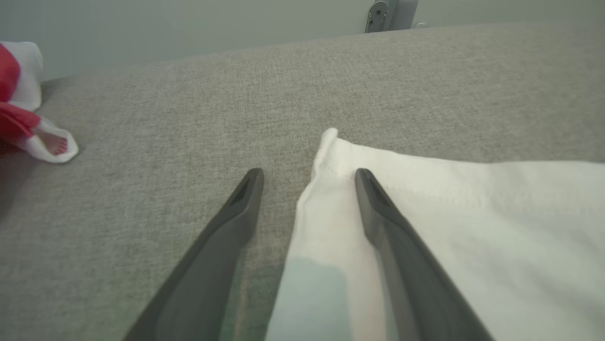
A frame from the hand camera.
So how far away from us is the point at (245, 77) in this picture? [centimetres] approx. 16.0 centimetres
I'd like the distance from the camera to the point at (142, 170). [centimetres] approx. 12.6 centimetres
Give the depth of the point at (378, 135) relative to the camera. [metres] approx. 0.137 metres
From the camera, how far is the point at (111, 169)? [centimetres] approx. 12.6 centimetres
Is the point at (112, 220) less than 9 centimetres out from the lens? no
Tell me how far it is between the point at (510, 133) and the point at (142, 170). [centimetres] approx. 21.5 centimetres
